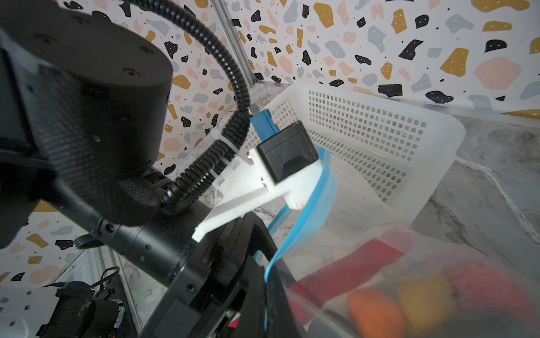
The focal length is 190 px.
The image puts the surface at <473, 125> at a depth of 365 mm.
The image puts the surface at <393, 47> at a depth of 419 mm.
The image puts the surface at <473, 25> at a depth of 324 mm.
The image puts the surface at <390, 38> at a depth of 412 mm.
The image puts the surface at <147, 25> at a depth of 538 mm.
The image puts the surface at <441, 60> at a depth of 383 mm.
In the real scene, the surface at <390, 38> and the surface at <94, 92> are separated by 533 mm, point to point.
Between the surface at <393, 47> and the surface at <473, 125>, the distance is 216 mm.
